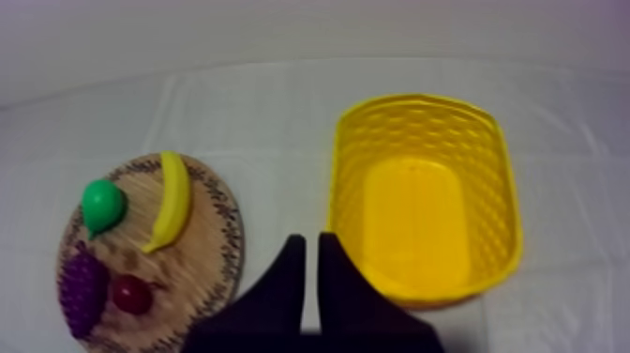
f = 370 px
the surface at (190, 112) behind the surface at (122, 299) (depth): 19.3 cm
